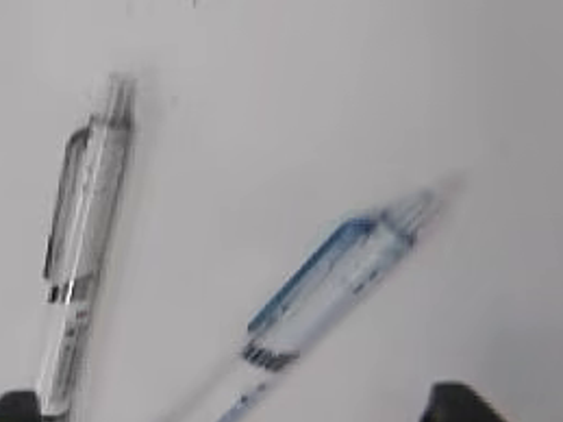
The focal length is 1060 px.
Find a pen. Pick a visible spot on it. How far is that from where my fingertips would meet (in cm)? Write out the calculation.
Where the fingertips would meet: at (225, 418), depth ≈ 12.1 cm
Pen: at (96, 149), depth ≈ 27.0 cm
Ahead = object depth - fingertip depth = 27.0 - 12.1 = 14.9 cm
Right of the fingertips ≈ -3.4 cm
Down from the fingertips ≈ -3.7 cm
Total distance = √(ahead² + right² + down²) = √(14.9² + (-3.4)² + (-3.7)²) = 15.7 cm
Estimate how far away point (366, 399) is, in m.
0.273
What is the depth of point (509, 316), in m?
0.260
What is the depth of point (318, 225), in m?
0.268
